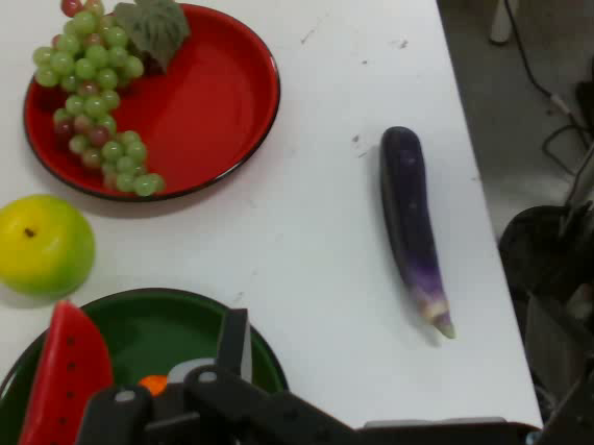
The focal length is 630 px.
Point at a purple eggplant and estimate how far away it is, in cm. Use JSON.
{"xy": [413, 224], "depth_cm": 50.9}
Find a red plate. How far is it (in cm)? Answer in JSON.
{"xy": [211, 114], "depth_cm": 61.2}
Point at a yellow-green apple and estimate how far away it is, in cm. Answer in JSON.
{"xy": [41, 247], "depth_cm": 48.4}
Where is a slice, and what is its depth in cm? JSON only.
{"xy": [55, 406], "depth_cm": 42.4}
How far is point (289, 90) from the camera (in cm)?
63.2
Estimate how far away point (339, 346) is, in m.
0.500
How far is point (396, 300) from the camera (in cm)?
51.7
